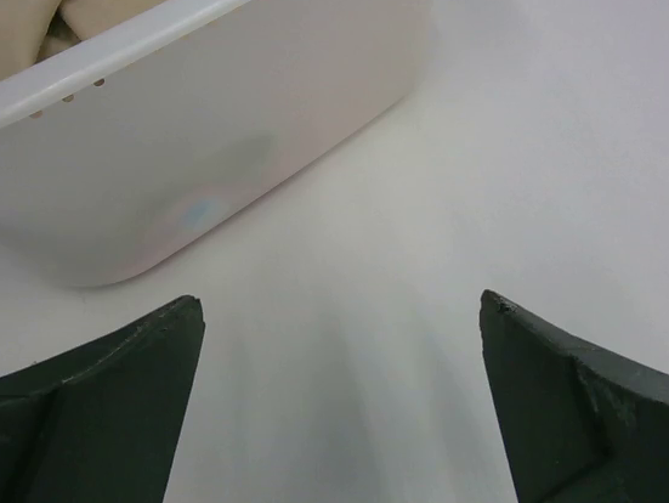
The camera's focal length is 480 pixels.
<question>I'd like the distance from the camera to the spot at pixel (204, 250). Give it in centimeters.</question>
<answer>Looks like 28.4 cm.</answer>
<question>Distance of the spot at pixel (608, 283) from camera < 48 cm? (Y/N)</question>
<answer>Y</answer>
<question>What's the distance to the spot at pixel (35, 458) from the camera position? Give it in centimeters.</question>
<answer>The spot at pixel (35, 458) sits about 7.0 cm away.</answer>
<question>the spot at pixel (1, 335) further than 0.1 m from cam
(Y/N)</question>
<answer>Y</answer>
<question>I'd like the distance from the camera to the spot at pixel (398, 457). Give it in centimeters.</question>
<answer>Estimated at 21.5 cm.</answer>
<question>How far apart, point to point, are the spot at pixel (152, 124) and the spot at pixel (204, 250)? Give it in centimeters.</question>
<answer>Around 11.2 cm.</answer>
